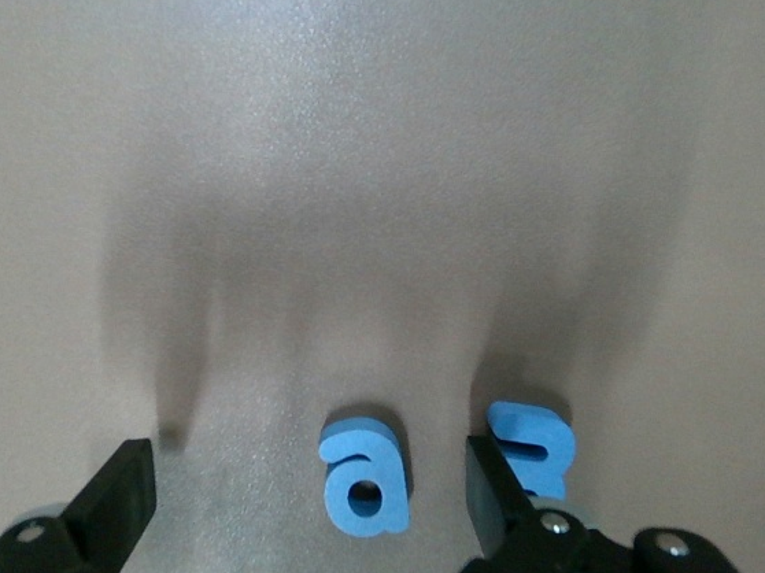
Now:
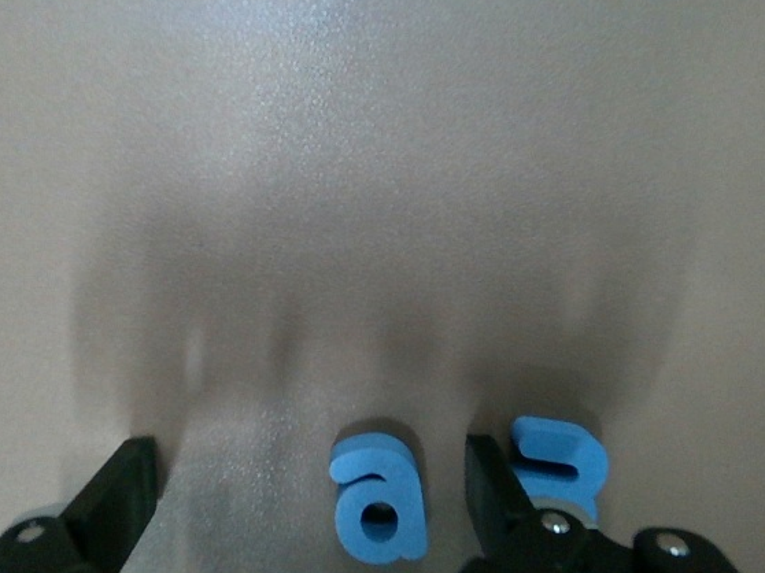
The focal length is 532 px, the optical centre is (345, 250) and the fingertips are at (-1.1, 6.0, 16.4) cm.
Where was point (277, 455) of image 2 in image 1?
[271, 438]
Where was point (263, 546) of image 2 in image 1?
[259, 521]
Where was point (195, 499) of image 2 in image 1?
[196, 478]
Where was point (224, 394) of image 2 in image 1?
[223, 381]
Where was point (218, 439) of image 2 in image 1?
[217, 423]
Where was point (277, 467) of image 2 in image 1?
[272, 449]
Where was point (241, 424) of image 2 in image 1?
[238, 409]
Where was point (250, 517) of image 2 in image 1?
[246, 495]
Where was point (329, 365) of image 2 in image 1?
[319, 354]
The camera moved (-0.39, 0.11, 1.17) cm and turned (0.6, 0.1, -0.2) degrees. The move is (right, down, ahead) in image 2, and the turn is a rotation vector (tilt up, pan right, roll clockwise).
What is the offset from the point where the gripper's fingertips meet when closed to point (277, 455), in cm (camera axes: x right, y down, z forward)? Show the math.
In image 1: (271, 438)
Lens distortion: small
Without the rotation = (271, 438) rotated by (-0.6, -0.1, 0.2) degrees = (269, 444)
Disparity in y = 444 − 455 = -11 px
Pixels from centre = 444 − 250 = 194 px
Depth = (focal length × move down − pixels from centre × move ahead) / disparity = (532 × 0.11 − 194 × 1.17) / (-11) = (58.52 − 226.98) / (-11) = -168.46 / (-11) = 15.3 cm
Right of the camera = (x − centre x) × depth / focal length = (277 − 345) × 15.3 / 532 = -2.0 cm
Down from the camera = (y − centre y) × depth / focal length = (455 − 250) × 15.3 / 532 = 5.9 cm
Offset = (right, down, depth) − fingertips = (-2.0, 5.9, 15.3) − (-1.1, 6.0, 16.4) = (-0.9, -0.1, -1.1) cm
Between the fingers? yes
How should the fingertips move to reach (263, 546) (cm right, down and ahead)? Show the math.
In image 1: (259, 521)
Lens distortion: small
Without the rotation = (259, 521) rotated by (-0.6, -0.1, 0.2) degrees = (257, 528)
Disparity in y = 528 − 546 = -18 px
Pixels from centre = 528 − 250 = 278 px
Depth = (focal length × move down − pixels from centre × move ahead) / disparity = (532 × 0.11 − 278 × 1.17) / (-18) = (58.52 − 325.26) / (-18) = -266.74 / (-18) = 14.8 cm
Right of the camera = (x − centre x) × depth / focal length = (263 − 345) × 14.8 / 532 = -2.3 cm
Down from the camera = (y − centre y) × depth / focal length = (546 − 250) × 14.8 / 532 = 8.2 cm
Offset = (right, down, depth) − fingertips = (-2.3, 8.2, 14.8) − (-1.1, 6.0, 16.4) = (-1.2, 2.2, -1.6) cm
Between the fingers? no
